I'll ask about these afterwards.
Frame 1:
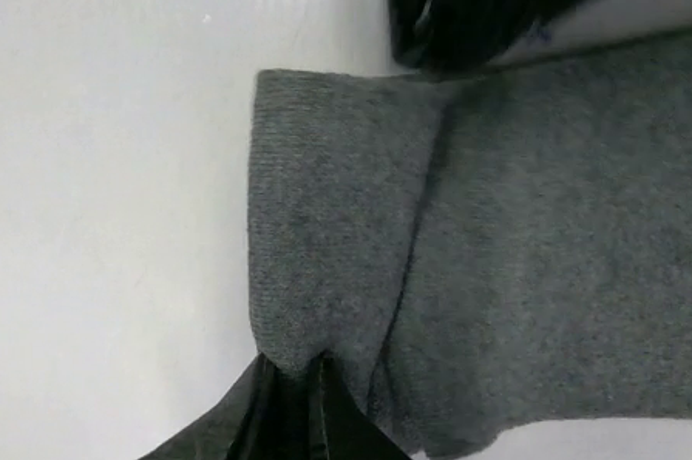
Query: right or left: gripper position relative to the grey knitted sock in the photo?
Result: Left.
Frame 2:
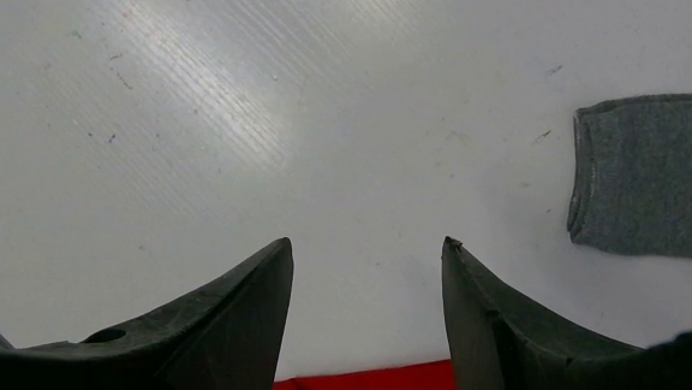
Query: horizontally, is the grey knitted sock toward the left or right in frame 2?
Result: Right.
